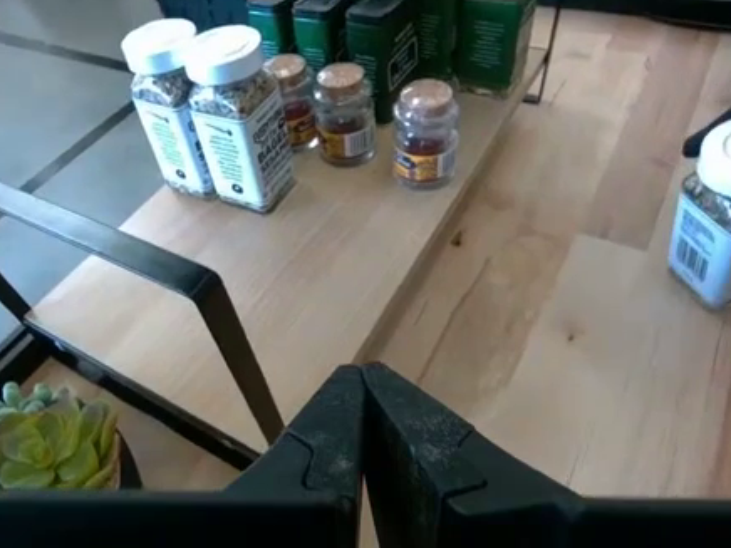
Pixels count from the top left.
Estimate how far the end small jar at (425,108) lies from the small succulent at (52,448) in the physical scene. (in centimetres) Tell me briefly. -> Around 26.6 cm.
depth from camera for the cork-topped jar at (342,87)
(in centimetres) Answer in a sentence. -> The camera is 34.1 cm from the cork-topped jar at (342,87).
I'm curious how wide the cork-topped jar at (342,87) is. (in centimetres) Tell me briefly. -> Around 3.8 cm across.
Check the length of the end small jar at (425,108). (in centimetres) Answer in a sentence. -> It comes to about 6.6 cm.
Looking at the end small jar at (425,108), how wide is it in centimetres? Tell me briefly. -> Something like 3.7 cm.
